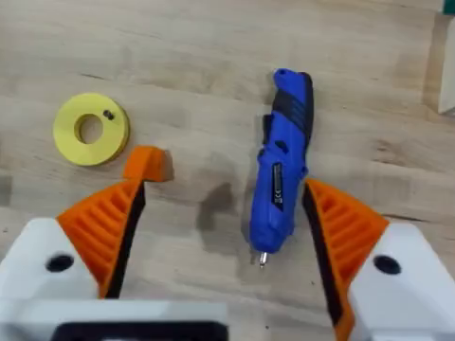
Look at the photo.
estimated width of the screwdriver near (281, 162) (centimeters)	5
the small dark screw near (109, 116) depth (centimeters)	41
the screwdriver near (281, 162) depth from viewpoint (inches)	15
